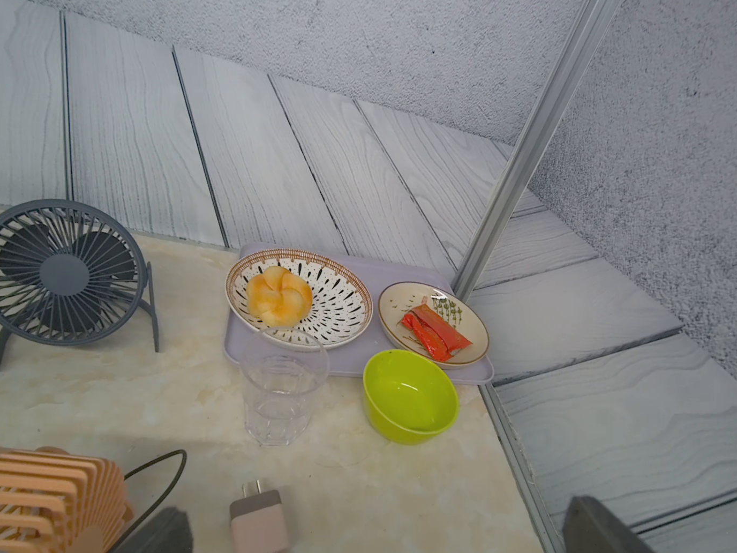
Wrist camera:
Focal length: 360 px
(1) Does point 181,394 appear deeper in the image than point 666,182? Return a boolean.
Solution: false
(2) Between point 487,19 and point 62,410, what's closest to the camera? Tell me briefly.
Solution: Point 62,410 is closer.
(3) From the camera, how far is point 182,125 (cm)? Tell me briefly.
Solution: The depth is 53.7 centimetres.
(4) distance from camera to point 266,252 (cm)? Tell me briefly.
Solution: I'd estimate 52.1 centimetres.
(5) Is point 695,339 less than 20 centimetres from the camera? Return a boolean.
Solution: false
